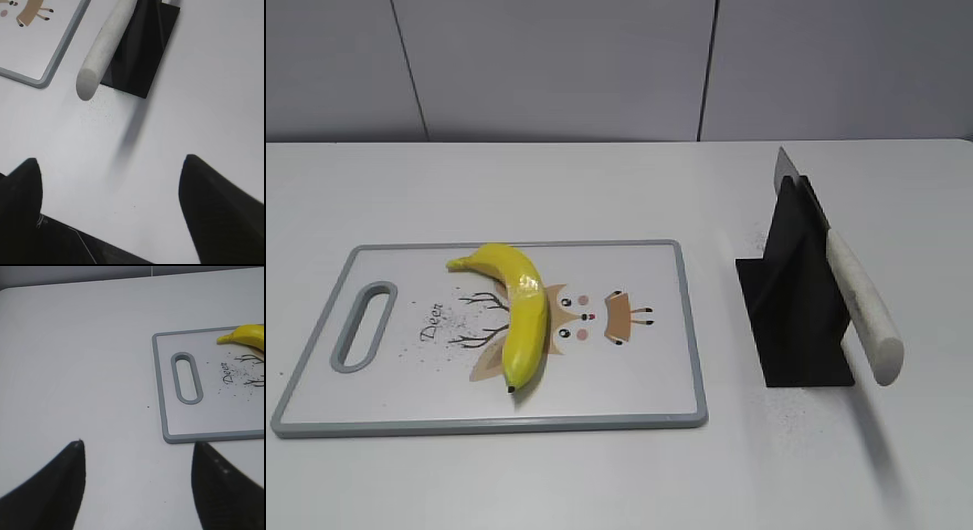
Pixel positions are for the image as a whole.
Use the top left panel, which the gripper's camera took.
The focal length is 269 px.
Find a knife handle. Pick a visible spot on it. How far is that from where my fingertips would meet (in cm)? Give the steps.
Where the fingertips would meet: pixel (112, 178), depth ≈ 12.1 cm
Knife handle: pixel (102, 50), depth ≈ 22.1 cm
Ahead = object depth − fingertip depth = 22.1 − 12.1 = 10.0 cm
Right of the fingertips ≈ -0.9 cm
Down from the fingertips ≈ -8.4 cm
Distance = √(ahead² + right² + down²) = √(10.0² + (-0.9)² + (-8.4)²) = 13.1 cm
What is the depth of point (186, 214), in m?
0.114
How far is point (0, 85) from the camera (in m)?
0.381
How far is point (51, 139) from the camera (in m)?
0.355
